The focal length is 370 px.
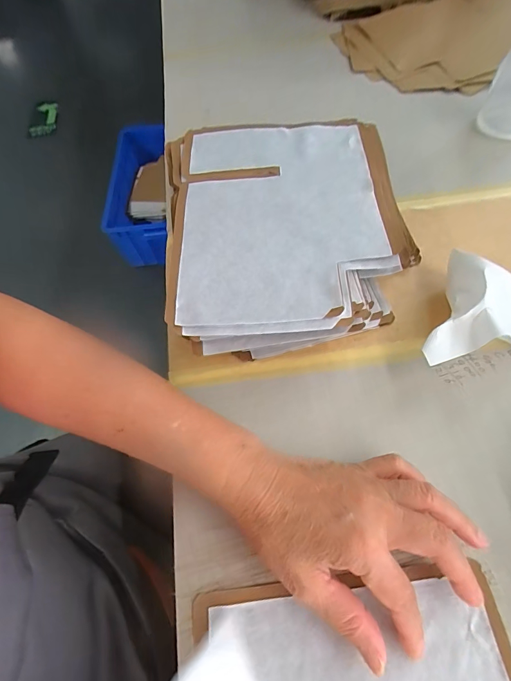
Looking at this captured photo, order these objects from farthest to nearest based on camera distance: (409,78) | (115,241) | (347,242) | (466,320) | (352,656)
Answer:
(115,241)
(409,78)
(347,242)
(466,320)
(352,656)

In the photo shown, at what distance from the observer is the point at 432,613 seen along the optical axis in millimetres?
238

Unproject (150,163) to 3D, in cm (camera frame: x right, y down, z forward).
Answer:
(-37.3, -63.0, 132.0)

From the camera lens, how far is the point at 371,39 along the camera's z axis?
0.548 meters

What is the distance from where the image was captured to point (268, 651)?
0.771 ft

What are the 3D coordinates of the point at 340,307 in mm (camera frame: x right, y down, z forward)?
(67, -26, 291)

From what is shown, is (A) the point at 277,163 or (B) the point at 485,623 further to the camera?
(A) the point at 277,163

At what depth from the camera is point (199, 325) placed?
11.54 inches

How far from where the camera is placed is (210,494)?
0.789ft

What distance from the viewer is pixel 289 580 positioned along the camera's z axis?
0.729 ft

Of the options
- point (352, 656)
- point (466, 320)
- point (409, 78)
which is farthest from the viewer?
point (409, 78)

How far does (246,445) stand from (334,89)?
0.533 metres

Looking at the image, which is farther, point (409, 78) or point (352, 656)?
point (409, 78)

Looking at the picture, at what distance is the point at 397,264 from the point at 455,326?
6.8cm

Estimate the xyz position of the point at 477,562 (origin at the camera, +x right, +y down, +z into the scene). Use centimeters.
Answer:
(15.0, 15.0, 25.0)

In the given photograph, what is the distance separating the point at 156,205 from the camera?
4.135 ft

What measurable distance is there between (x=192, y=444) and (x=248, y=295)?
0.125m

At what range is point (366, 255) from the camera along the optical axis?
0.311 m

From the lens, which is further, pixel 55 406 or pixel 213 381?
pixel 213 381

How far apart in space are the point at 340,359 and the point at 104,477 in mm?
266

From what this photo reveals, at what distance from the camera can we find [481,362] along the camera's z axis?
31.5 cm

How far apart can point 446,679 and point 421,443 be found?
0.142 metres

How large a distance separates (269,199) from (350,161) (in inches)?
3.63
